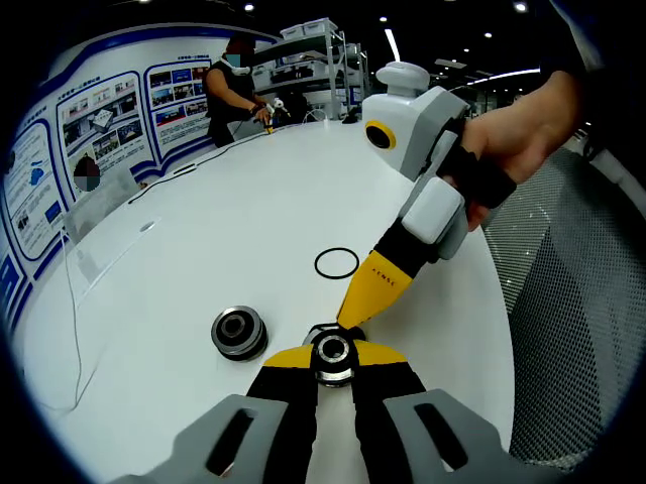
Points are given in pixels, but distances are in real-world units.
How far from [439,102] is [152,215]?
0.58 metres

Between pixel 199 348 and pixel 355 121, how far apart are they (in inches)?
60.06

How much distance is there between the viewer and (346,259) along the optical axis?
214 millimetres

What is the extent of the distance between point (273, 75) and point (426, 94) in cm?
273.1

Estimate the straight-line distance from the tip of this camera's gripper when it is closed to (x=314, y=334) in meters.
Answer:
0.02

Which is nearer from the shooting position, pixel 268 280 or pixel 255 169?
pixel 268 280

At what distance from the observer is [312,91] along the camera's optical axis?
2.85 metres

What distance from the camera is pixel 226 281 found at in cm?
20.2

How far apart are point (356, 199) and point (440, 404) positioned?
298mm

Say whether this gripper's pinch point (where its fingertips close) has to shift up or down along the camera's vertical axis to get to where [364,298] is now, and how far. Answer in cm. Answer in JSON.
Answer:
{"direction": "up", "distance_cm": 3.1}

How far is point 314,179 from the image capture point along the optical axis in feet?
1.30

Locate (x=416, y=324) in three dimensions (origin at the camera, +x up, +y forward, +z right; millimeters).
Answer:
(-60, 148, 67)

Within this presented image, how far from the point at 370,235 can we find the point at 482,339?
0.536 feet

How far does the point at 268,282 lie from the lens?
0.647 ft

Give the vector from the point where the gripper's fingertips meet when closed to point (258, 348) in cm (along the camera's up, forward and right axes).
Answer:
(-1.4, 1.9, -5.4)

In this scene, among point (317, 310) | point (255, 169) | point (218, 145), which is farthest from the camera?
point (218, 145)

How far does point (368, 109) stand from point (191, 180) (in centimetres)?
64.5

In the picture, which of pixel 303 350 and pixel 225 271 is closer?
pixel 303 350

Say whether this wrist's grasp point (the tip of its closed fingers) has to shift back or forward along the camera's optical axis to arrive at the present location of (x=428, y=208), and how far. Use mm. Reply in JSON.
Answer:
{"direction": "back", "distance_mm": 22}

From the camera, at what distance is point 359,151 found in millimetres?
555

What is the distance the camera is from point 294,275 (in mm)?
203

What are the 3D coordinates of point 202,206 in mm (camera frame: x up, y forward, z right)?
(83, 370, -254)

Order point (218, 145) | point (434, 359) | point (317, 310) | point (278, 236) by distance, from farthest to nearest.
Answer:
point (218, 145), point (278, 236), point (317, 310), point (434, 359)

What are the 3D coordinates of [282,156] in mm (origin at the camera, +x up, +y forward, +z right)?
(273, 594, -141)

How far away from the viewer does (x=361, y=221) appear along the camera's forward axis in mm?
266

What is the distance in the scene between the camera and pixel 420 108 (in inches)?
4.13

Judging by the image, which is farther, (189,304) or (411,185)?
(411,185)
